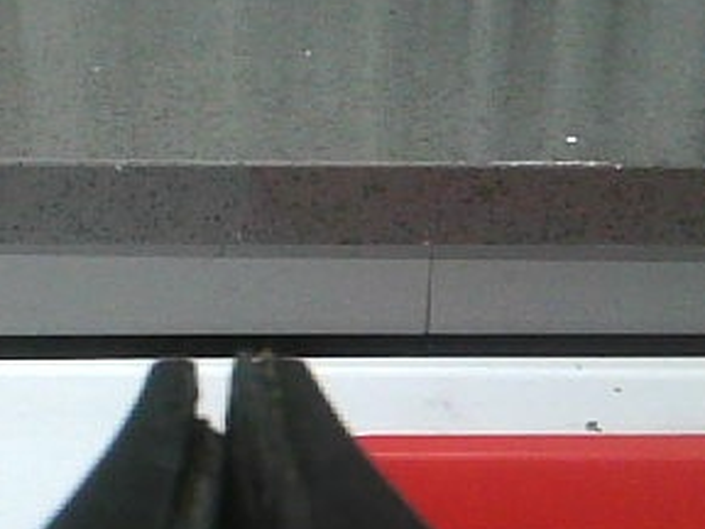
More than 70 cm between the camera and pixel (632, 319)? no
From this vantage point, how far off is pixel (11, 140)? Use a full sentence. From where the picture was taken, pixel (11, 140) is about 53 cm away.
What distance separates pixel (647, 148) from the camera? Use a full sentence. Relative to the camera, pixel (647, 148) sits at a depth of 56 cm.
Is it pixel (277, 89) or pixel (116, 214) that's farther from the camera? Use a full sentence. Depth comparison of pixel (277, 89) and pixel (116, 214): the farther is pixel (277, 89).
